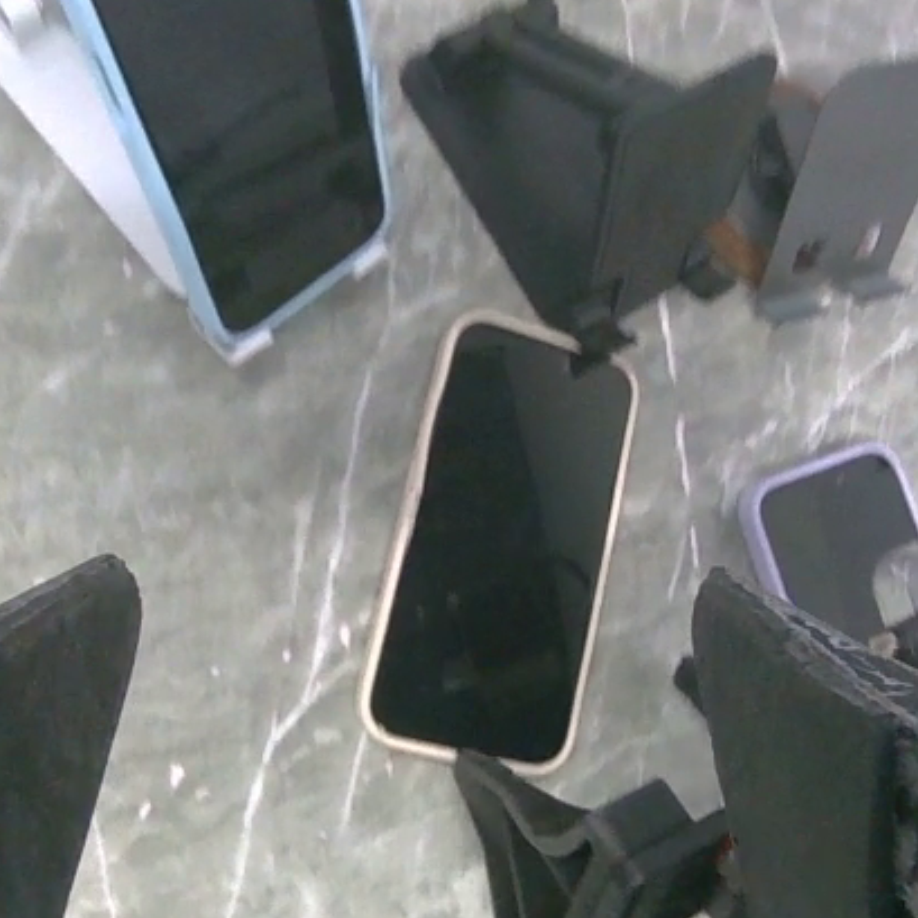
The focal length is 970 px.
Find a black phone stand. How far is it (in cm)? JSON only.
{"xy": [625, 176], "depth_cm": 29.0}
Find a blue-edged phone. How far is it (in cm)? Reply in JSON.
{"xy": [207, 1], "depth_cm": 23.0}
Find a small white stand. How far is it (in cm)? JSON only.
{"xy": [37, 59], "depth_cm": 31.6}
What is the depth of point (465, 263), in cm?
35.7
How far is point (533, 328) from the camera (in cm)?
35.8
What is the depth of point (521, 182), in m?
0.36
